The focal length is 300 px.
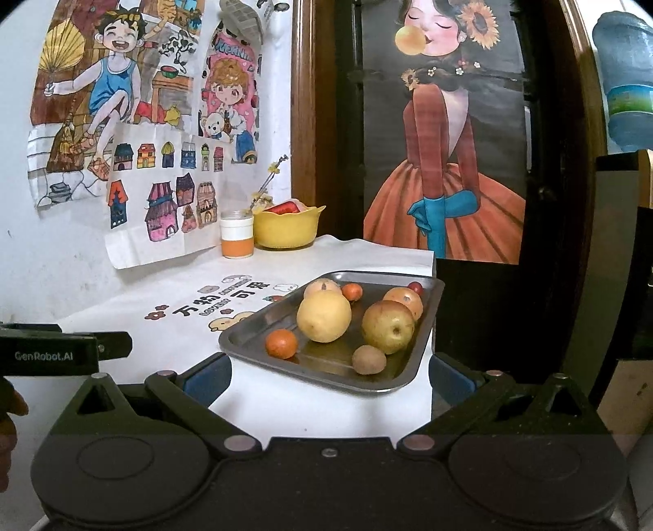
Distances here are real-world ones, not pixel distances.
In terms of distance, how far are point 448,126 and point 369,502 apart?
1129 millimetres

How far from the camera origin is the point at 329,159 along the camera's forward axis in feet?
3.224

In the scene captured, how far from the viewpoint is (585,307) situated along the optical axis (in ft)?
2.107

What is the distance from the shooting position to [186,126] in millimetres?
543

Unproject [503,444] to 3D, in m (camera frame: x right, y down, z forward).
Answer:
(0.036, 0.034, 0.049)

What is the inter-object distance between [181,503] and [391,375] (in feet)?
0.794

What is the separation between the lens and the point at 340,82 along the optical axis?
965mm

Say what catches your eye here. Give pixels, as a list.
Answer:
- white wall [25,253]

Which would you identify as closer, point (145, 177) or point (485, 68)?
point (145, 177)

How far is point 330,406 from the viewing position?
0.751ft

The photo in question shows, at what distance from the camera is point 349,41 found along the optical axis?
901 mm

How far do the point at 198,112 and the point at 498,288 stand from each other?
112.8cm

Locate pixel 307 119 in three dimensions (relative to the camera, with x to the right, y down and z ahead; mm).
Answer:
(-68, -491, 838)

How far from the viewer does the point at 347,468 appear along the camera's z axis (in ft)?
0.159

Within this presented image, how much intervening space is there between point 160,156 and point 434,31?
105.2 centimetres

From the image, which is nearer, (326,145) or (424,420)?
(424,420)

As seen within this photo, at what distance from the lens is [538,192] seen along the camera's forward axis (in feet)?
2.922

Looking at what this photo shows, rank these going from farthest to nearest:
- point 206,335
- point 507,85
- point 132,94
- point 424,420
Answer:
point 507,85
point 132,94
point 206,335
point 424,420
